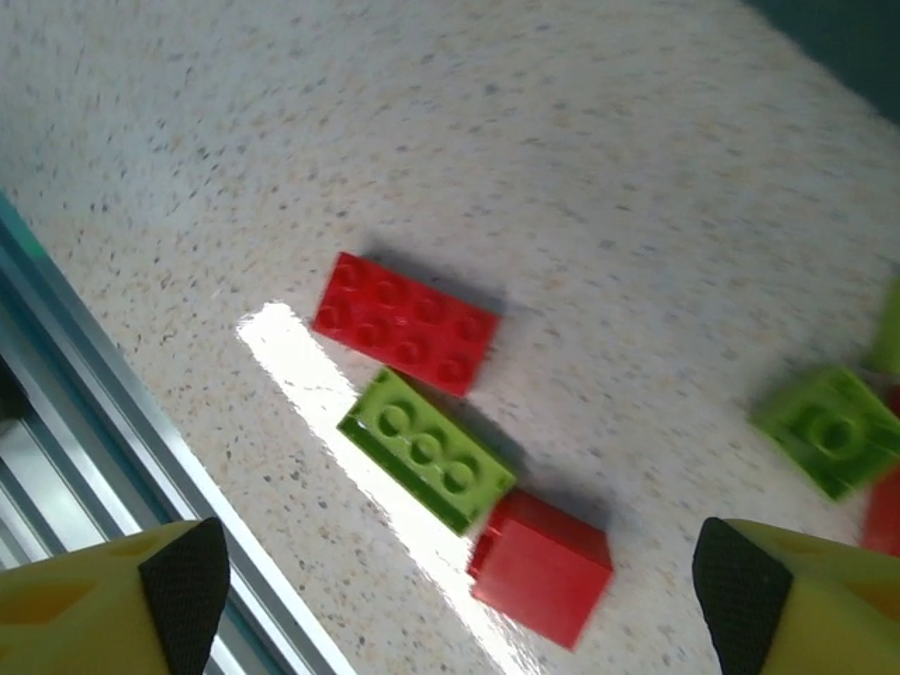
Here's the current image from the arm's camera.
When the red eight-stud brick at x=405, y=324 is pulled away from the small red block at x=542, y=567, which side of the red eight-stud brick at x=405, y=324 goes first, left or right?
Left
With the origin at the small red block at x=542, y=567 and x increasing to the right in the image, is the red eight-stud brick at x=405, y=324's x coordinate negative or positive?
Negative
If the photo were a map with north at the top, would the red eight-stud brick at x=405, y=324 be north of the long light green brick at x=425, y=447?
Yes
